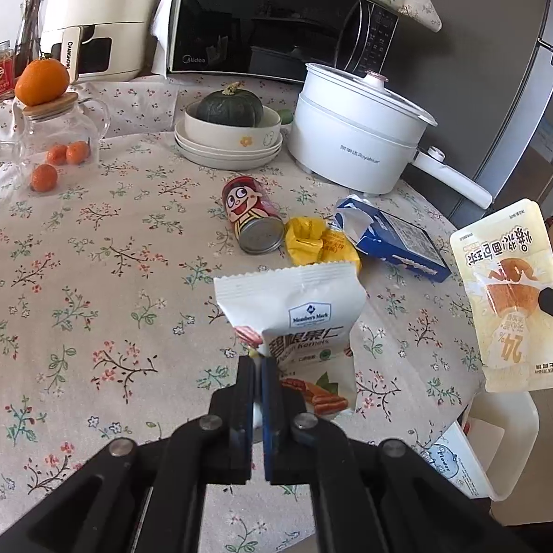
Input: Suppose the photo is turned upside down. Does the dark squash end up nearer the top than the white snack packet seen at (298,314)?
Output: no
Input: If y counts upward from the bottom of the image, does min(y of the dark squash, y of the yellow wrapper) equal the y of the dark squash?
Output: no
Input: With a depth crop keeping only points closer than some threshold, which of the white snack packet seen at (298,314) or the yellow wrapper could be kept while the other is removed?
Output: the white snack packet
